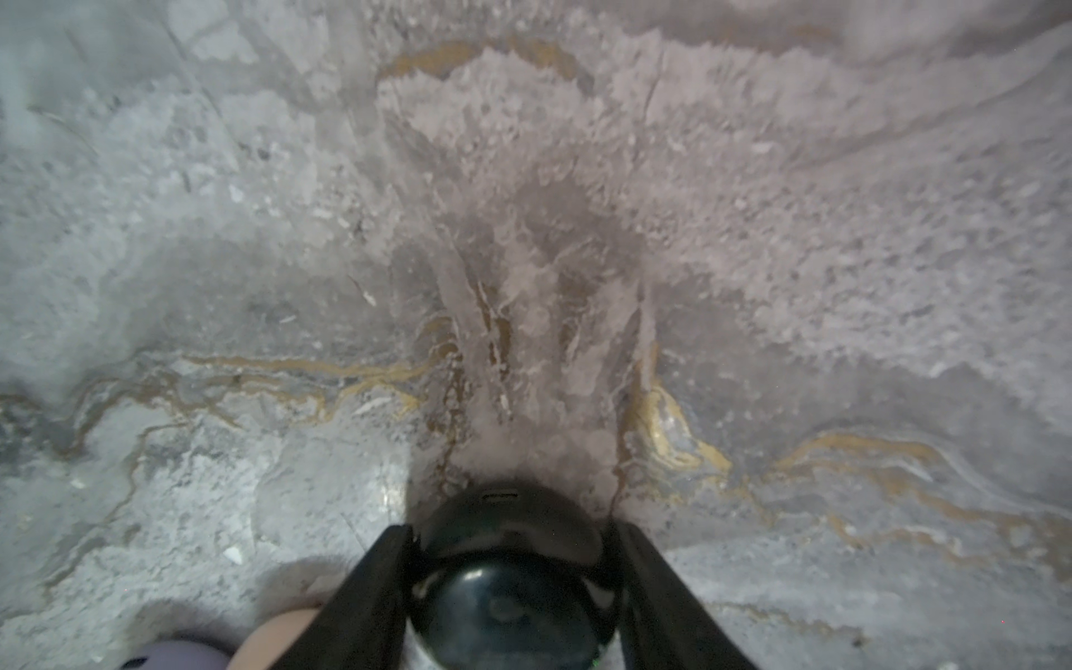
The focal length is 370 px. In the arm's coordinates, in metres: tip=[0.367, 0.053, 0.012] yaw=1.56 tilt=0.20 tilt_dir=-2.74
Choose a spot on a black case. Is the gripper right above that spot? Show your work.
Black case: pixel (510, 592)
Where the gripper would land: (517, 543)
Error right in the picture ≈ 0.001 m
Error up in the picture ≈ 0.006 m, ignoring height (the point only appears below the landing spot because of the viewpoint)
Picture right, in the arm's axes = (cos(yaw), sin(yaw)) = (cos(1.56), sin(1.56)) = (0.011, 1.000)
Picture up, in the arm's axes = (-sin(yaw), cos(yaw)) = (-1.000, 0.011)
Move = error right × picture right + error up × picture up = 0.001 × (0.011, 1.000) + 0.006 × (-1.000, 0.011) = (-0.006, 0.001) m
Goal = tip + move = (0.367, 0.053) + (-0.006, 0.001) = (0.361, 0.054) m
Length of the move = √((-0.006)² + 0.001²) = 0.006 m
Lined up (within 0.02 m)? 0.006 < 0.02, so yes
